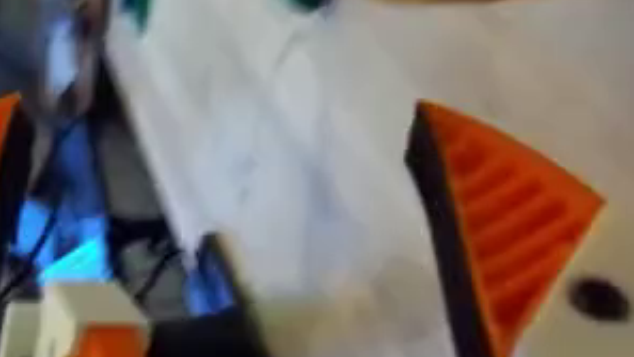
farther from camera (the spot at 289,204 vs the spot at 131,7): spot at 131,7
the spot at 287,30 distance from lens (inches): 20.5
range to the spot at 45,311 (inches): 13.0
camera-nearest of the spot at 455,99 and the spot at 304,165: spot at 455,99
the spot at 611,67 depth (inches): 11.3
